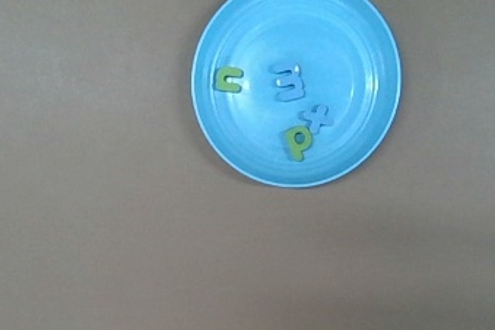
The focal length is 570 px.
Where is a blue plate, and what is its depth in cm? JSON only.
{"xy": [297, 70], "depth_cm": 55.5}
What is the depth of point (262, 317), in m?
0.608
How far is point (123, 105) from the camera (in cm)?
57.3
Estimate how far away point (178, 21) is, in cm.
55.6
